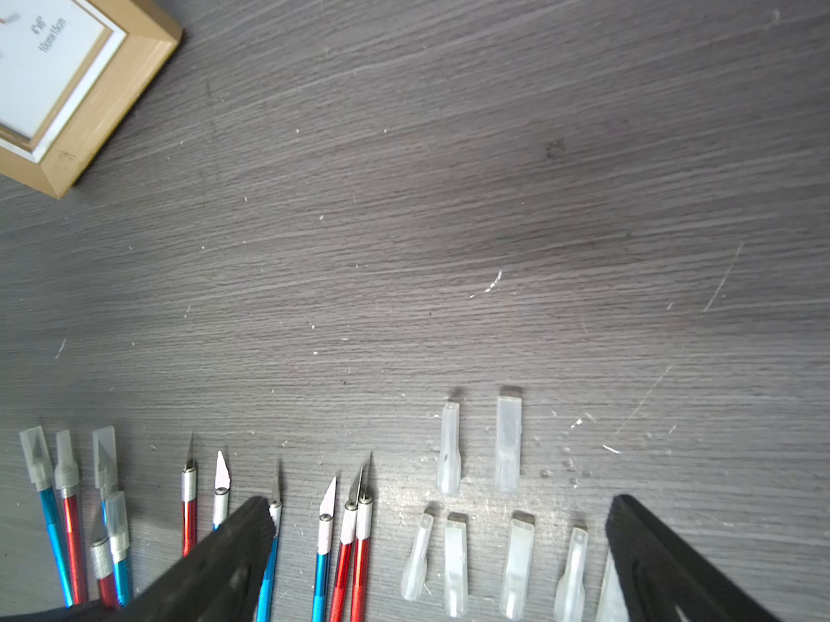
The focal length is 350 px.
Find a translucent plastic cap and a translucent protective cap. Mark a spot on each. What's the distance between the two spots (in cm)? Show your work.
Translucent plastic cap: pixel (511, 405), depth ≈ 17.1 cm
Translucent protective cap: pixel (414, 575), depth ≈ 19.0 cm
Difference across the image ≈ 10.4 cm
Depth difference = 19.0 - 17.1 = 1.9 cm
Distance = √(difference across the image² + depth difference²) = √(10.4² + 1.9²) = 10.6 cm
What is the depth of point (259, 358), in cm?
22.0
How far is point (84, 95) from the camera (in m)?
0.21
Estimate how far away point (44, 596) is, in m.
0.31
